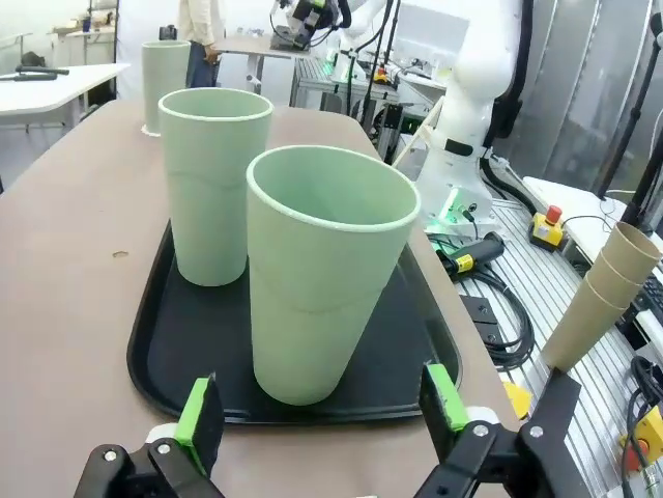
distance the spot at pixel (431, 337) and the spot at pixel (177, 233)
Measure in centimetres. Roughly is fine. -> About 23 centimeters apart.
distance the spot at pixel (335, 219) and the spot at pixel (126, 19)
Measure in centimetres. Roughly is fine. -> About 324 centimeters apart.
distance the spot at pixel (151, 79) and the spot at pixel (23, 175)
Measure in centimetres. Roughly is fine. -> About 26 centimeters apart.
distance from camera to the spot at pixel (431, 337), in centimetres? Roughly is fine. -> I'd say 31 centimeters.
